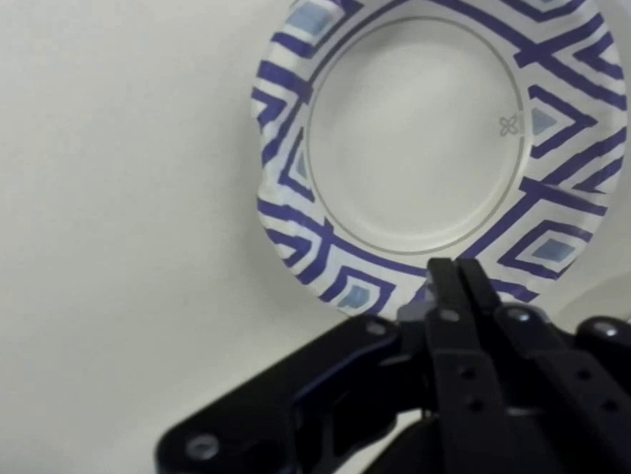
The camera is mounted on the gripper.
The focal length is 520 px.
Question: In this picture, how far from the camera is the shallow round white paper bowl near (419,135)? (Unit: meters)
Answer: Looks like 0.22 m.

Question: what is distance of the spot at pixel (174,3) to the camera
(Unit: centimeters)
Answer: I'd say 20 cm.

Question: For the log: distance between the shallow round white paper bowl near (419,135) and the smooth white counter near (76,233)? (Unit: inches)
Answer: Around 6 in, point to point.

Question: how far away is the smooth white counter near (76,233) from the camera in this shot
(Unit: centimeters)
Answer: Close to 21 cm.

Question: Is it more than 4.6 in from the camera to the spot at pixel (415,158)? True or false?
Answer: True

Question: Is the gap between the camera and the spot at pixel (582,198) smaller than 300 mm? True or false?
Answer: True

